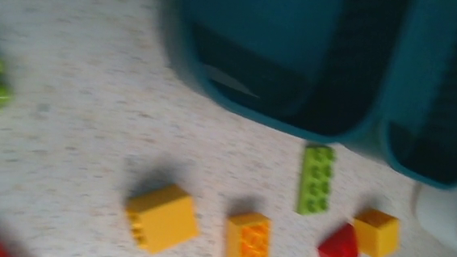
[request] Measured against the green lego located at [315, 179], does the yellow lego located at [161, 217] sit left or right in the frame?
A) right
B) left
[reply] B
[request] In the camera view, which way is the orange lego located at [248, 251] from the yellow lego located at [161, 217]: left or right?
A) right
B) left
[reply] A
[request] Please say whether the yellow lego located at [161, 217] is too wide for gripper fingers that open to 10 cm.
A) No
B) Yes
[reply] A
